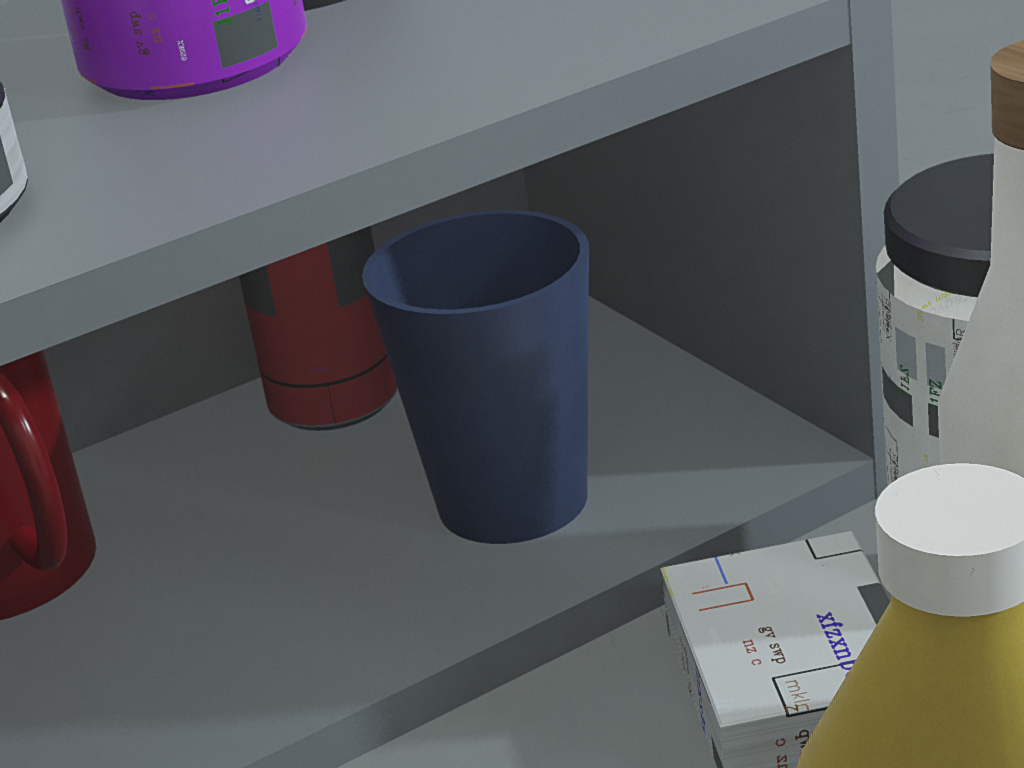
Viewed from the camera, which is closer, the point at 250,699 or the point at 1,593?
the point at 250,699

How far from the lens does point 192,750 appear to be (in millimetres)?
651

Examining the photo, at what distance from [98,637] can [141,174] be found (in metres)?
0.184

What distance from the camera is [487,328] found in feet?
2.215

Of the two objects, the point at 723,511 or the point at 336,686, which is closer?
the point at 336,686

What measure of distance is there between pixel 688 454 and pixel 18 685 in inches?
9.84

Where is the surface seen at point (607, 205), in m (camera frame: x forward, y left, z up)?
(0.842, -0.038, 0.072)

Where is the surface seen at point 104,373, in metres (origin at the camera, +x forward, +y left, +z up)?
(0.820, 0.160, 0.004)

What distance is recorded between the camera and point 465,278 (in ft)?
2.440

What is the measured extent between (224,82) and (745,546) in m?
0.239

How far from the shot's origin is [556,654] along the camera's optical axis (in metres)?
0.695

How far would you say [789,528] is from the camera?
0.734 metres

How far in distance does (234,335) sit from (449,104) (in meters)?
0.250

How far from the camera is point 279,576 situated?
0.730m

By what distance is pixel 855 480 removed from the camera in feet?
2.439

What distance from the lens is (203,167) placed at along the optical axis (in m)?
0.605

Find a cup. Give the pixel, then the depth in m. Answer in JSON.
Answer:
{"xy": [491, 365], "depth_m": 0.684}

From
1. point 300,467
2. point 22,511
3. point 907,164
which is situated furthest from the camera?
point 907,164
